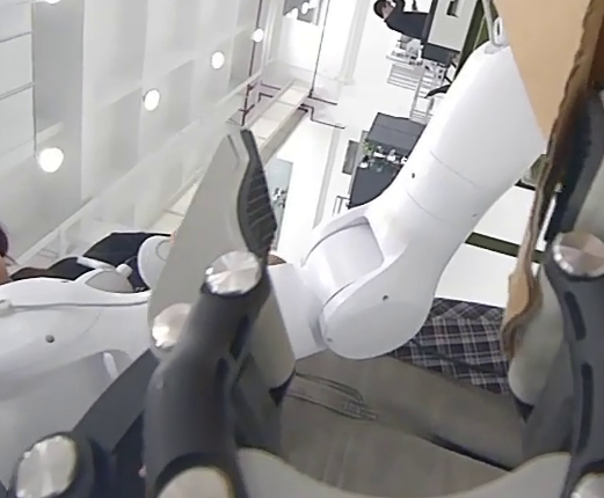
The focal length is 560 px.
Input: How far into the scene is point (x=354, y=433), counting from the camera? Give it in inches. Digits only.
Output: 27.4
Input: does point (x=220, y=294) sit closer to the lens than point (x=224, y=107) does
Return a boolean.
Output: true
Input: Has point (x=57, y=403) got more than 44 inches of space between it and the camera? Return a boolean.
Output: false
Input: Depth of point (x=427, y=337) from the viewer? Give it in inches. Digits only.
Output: 29.4
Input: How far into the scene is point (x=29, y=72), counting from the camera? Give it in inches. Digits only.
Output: 174.6
